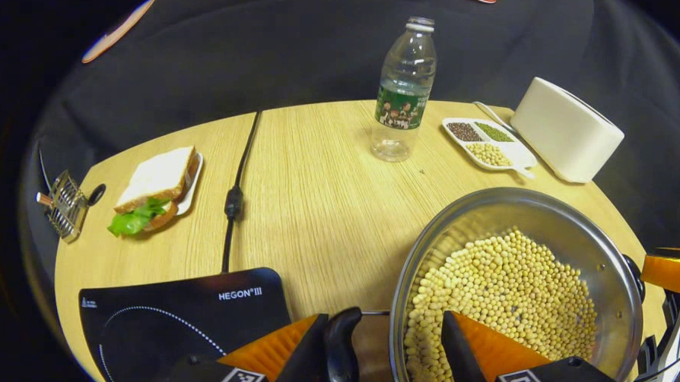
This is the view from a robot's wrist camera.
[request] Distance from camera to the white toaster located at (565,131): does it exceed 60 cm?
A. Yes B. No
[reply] B.
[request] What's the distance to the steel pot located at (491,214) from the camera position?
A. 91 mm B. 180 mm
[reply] B.
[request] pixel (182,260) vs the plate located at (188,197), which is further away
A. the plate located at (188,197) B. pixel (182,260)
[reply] A.
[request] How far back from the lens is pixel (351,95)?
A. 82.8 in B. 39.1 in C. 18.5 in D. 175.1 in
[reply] C.
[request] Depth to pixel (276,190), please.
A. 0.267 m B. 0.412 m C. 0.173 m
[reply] A.
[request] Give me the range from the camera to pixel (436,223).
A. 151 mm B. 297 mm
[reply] A.
